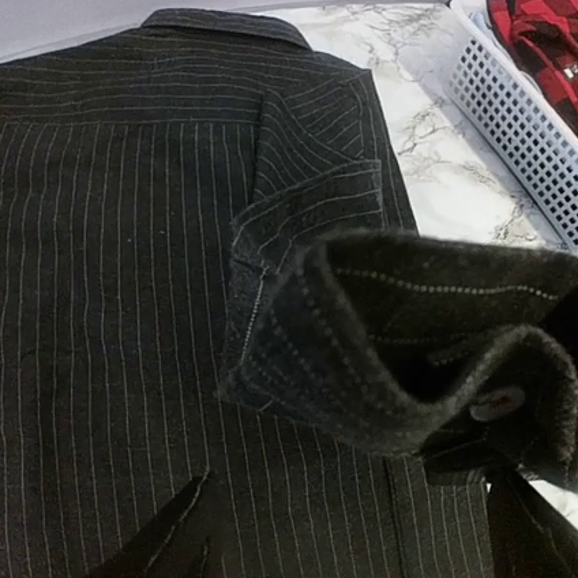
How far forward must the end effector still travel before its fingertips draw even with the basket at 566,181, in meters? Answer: 0.344 meters
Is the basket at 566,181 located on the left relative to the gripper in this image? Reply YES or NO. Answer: NO
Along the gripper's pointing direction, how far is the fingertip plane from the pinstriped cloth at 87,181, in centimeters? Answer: 21.9 centimeters
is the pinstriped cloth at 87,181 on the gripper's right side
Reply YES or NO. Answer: NO
